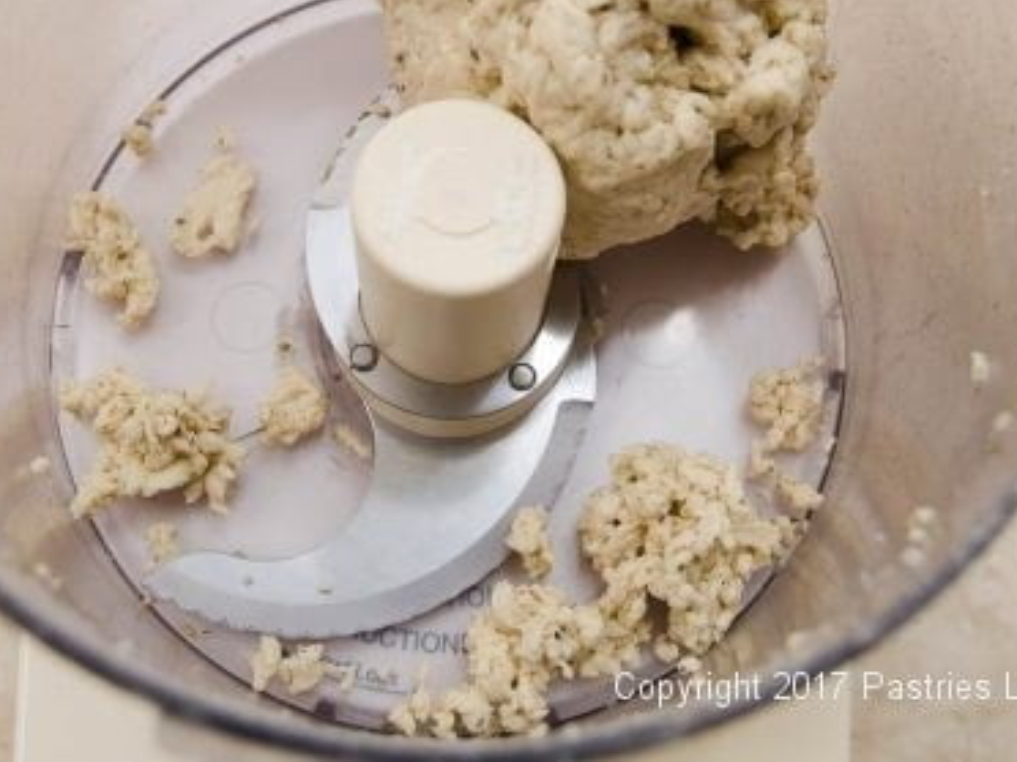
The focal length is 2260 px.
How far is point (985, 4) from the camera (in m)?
0.498
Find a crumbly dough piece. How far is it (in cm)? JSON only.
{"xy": [621, 28], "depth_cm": 47.1}
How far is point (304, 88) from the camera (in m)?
0.582
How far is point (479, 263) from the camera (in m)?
0.463
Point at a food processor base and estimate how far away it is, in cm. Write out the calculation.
Location: (266, 307)
Endpoints: (58, 290), (829, 438)
Size in pixels = √((829 − 58)² + (438 − 290)²) = 785 px
Physical size ≈ 19.2 cm
Distance from the camera = focal length × physical size ÷ size in pixels = 2260 × 19.2 ÷ 785 = 55.3 cm
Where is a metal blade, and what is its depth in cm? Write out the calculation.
Location: (403, 528)
Endpoints: (211, 621), (594, 391)
Size in pixels = √((594 − 211)² + (621 − 391)²) = 447 px
Physical size ≈ 10.3 cm
Distance from the camera = focal length × physical size ÷ size in pixels = 2260 × 10.3 ÷ 447 = 52.1 cm
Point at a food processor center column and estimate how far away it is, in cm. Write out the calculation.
Location: (455, 238)
Endpoints: (446, 381), (463, 102)
Size in pixels = √((463 − 446)² + (381 − 102)²) = 280 px
Physical size ≈ 5.8 cm
Distance from the camera = focal length × physical size ÷ size in pixels = 2260 × 5.8 ÷ 280 = 46.8 cm
